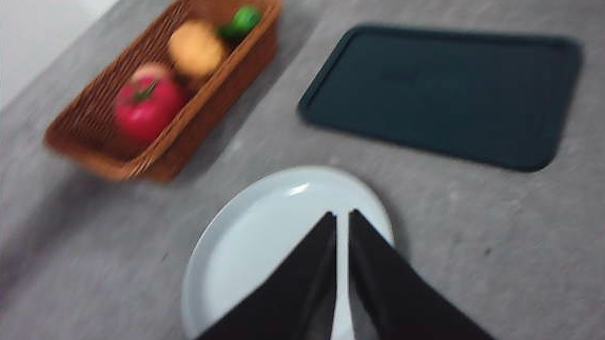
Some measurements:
| the grey plate located at (257, 257) lateral offset from the jaws (cm) | left: 7.4 |
| remaining stroke from the gripper tips to the grey plate located at (257, 257) (cm) | 24.3 |
